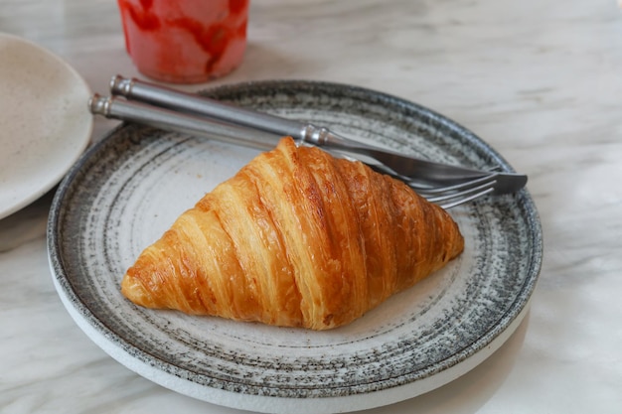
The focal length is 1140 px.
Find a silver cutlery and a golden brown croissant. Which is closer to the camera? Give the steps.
Silver cutlery: pixel (304, 132), depth ≈ 58.3 cm
Golden brown croissant: pixel (294, 242), depth ≈ 49.9 cm
Comparison: 49.9 < 58.3
Answer: golden brown croissant
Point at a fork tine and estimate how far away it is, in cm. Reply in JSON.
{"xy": [459, 192], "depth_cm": 57.2}
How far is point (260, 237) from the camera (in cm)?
50.1
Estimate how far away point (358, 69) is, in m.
0.710
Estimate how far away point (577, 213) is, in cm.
60.0
